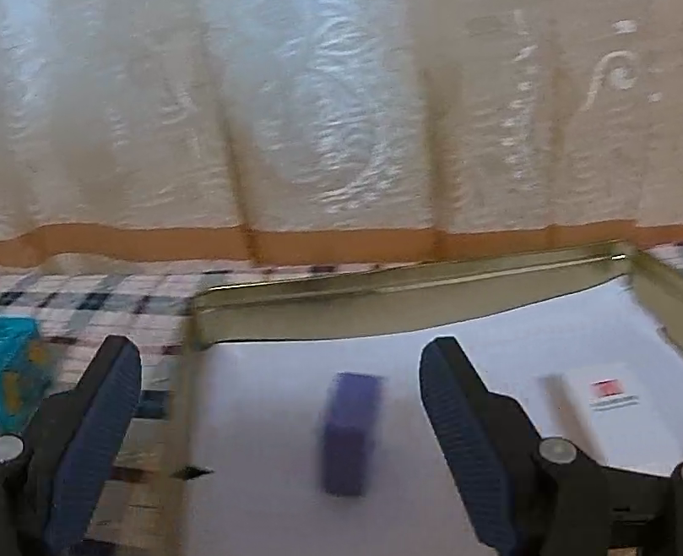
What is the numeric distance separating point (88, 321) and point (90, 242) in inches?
4.26

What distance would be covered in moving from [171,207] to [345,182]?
0.453 ft

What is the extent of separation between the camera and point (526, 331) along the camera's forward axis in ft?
1.003

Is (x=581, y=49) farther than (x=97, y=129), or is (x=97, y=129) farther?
(x=97, y=129)

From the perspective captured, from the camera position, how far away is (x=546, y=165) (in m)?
0.380

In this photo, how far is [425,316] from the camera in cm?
31.3

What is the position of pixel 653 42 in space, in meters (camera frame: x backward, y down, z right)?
(-0.323, -0.171, 0.252)

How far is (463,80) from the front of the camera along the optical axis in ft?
1.157

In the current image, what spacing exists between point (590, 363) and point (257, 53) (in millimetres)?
297

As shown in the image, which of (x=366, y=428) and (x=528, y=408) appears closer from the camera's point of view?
(x=366, y=428)

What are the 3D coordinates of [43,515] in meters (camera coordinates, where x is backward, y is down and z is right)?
(-0.061, 0.036, -0.042)

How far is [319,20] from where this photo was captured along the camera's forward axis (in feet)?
1.041

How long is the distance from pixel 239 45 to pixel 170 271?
0.188m

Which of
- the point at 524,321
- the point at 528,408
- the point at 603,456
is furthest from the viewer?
the point at 524,321

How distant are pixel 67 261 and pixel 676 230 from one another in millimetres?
566

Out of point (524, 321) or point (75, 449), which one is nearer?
point (75, 449)

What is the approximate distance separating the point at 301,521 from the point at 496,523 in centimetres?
14.0

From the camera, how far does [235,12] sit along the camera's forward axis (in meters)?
0.322

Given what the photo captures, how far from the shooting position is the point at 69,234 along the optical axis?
1.368 feet

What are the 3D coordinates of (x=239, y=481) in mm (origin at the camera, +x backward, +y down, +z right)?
(-212, 90, -42)

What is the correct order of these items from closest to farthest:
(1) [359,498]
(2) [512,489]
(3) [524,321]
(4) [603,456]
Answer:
(2) [512,489] → (4) [603,456] → (1) [359,498] → (3) [524,321]

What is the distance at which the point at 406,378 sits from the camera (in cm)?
27.7

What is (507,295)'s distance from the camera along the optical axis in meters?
0.321
